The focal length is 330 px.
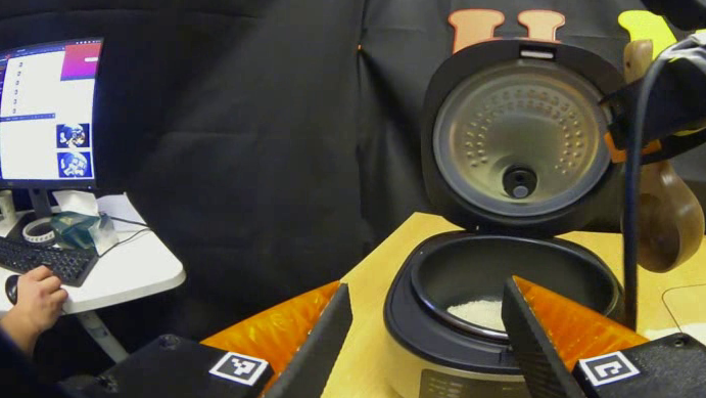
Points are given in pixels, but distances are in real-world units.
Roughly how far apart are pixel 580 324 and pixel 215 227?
826 millimetres

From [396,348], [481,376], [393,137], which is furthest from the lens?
[393,137]

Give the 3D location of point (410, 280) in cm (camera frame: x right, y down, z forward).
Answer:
(4.4, 7.7, 25.7)

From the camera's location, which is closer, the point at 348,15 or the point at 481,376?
the point at 481,376

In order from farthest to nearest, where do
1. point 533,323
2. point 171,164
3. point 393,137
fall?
point 393,137, point 171,164, point 533,323

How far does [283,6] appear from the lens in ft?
2.324

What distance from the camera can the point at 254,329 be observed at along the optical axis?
0.111 meters

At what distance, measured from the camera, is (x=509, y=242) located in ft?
1.055

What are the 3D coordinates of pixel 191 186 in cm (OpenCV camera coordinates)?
(-40.2, -1.7, 73.3)

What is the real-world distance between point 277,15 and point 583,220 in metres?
0.842

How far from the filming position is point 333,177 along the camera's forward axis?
3.084 feet

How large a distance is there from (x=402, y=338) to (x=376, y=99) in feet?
2.677

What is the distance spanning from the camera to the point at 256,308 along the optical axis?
898 mm

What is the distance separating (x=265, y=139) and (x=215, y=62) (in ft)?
0.838

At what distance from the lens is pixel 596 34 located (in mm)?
504

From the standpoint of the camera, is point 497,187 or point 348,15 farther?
point 348,15

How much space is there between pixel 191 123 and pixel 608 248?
3.265 ft

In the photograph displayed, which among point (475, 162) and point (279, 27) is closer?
point (475, 162)

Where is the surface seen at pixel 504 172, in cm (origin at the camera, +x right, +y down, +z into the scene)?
(15.7, -2.9, 31.3)

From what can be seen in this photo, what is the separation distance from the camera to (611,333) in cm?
7.6

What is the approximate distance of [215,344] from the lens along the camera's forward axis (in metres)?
0.097

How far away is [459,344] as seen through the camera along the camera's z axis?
7.43 inches

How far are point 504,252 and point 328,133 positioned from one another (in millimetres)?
674
